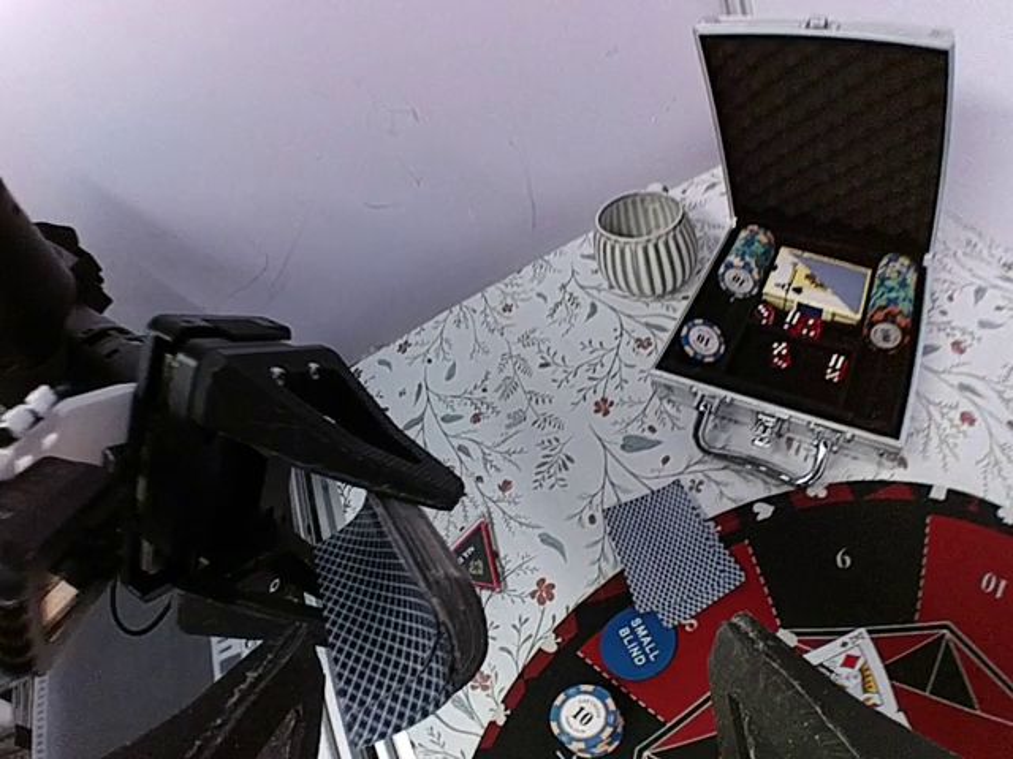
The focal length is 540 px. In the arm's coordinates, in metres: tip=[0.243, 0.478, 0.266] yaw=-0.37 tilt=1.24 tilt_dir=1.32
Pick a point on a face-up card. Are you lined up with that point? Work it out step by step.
Face-up card: pixel (849, 660)
Spot straight below the gripper: (657, 740)
Gap right in the picture ≈ 0.123 m
Gap up in the picture ≈ 0.022 m
Picture right, in the arm's axes = (cos(yaw), sin(yaw)) = (cos(-0.37), sin(-0.37)) = (0.932, -0.362)
Picture up, in the arm's axes = (-sin(yaw), cos(yaw)) = (0.362, 0.932)
Move = gap right * picture right + gap up * picture up = 0.123 * (0.932, -0.362) + 0.022 * (0.362, 0.932) = (0.123, -0.024) m
Target = tip + move = (0.243, 0.478) + (0.123, -0.024) = (0.366, 0.454) m
Length of the move = sqrt(0.123^2 + (-0.024)^2) = 0.125 m
Lined up (within 0.02 m)? 0.125 >= 0.02, so no
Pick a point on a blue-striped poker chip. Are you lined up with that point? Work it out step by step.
Blue-striped poker chip: pixel (586, 720)
Spot straight below the gripper: (657, 740)
Gap right in the picture ≈ -0.038 m
Gap up in the picture ≈ 0.017 m
Picture right, in the arm's axes = (cos(yaw), sin(yaw)) = (cos(-0.37), sin(-0.37)) = (0.932, -0.362)
Picture up, in the arm's axes = (-sin(yaw), cos(yaw)) = (0.362, 0.932)
Move = gap right * picture right + gap up * picture up = -0.038 * (0.932, -0.362) + 0.017 * (0.362, 0.932) = (-0.029, 0.030) m
Target = tip + move = (0.243, 0.478) + (-0.029, 0.030) = (0.214, 0.508) m
Length of the move = sqrt((-0.029)^2 + 0.030^2) = 0.042 m
Lined up (within 0.02 m)? 0.042 >= 0.02, so no
